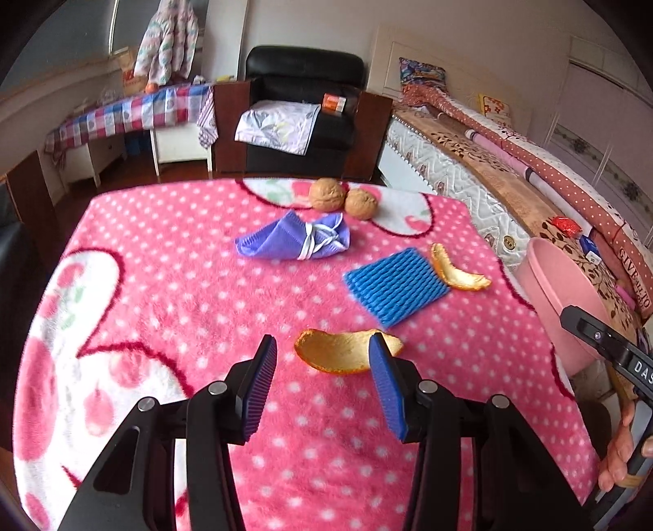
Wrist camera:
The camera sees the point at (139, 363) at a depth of 12.7 cm.
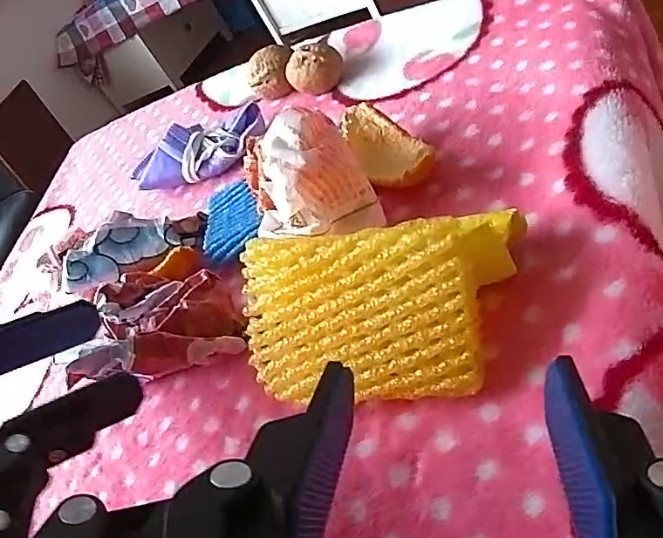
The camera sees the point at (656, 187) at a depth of 17.2 cm.
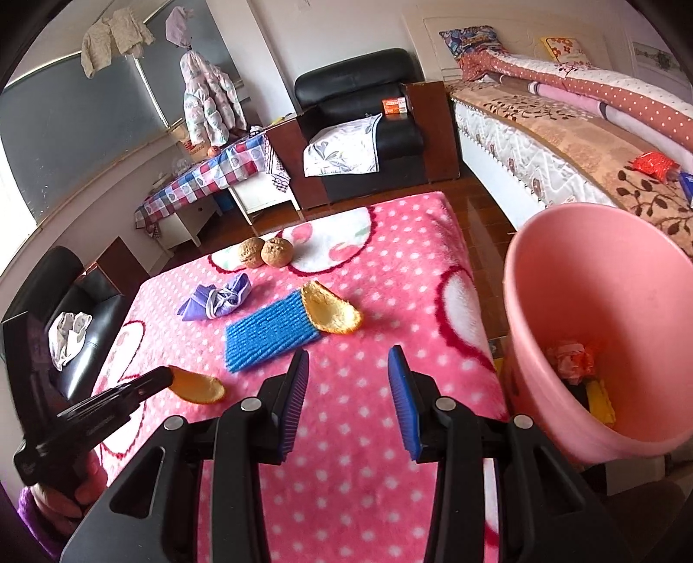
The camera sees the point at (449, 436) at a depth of 6.2 cm.
